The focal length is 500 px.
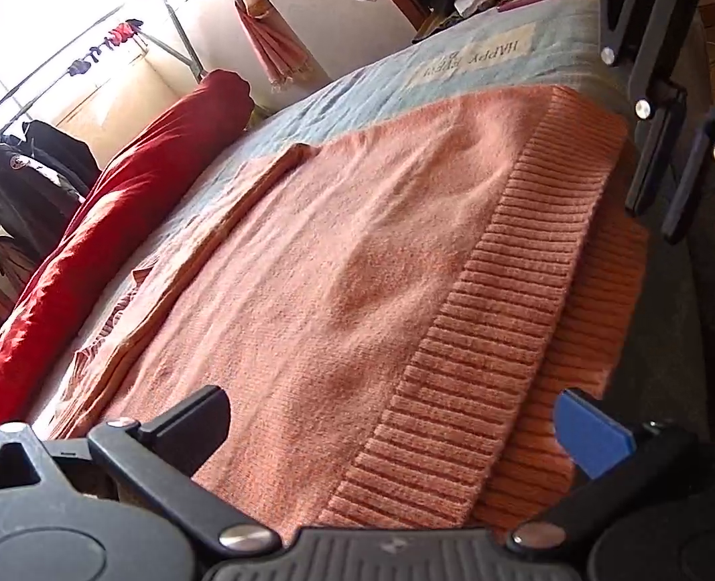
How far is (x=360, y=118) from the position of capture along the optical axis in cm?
52.9

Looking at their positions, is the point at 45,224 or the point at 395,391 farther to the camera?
the point at 45,224

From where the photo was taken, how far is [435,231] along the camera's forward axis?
0.881 ft

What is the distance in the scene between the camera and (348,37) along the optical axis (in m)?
1.826

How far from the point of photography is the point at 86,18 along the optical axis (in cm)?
235.6

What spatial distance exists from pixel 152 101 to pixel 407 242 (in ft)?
9.529

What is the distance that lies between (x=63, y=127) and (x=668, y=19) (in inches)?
112.90

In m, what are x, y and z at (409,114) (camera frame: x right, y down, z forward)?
(0.042, -0.146, 0.398)

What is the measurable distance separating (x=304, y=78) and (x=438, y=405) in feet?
7.354

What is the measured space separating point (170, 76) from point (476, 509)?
9.945 feet

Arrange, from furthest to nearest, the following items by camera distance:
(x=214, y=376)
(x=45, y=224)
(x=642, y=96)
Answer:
1. (x=45, y=224)
2. (x=214, y=376)
3. (x=642, y=96)

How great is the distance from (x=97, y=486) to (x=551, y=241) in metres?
0.210

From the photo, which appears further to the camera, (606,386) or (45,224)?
(45,224)

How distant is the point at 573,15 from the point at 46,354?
2.887ft

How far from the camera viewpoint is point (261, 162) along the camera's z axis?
0.583 metres

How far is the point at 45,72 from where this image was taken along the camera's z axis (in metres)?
2.089

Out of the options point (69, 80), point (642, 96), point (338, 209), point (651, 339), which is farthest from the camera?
point (69, 80)

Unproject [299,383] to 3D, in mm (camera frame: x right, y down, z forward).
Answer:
(-28, 44, 235)

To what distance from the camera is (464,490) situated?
6.51 inches

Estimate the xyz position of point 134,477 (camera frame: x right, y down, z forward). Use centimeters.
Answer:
(-3.9, 3.2, 7.6)

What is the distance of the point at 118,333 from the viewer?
453mm

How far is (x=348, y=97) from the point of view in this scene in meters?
0.637

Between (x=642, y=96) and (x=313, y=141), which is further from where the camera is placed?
(x=313, y=141)
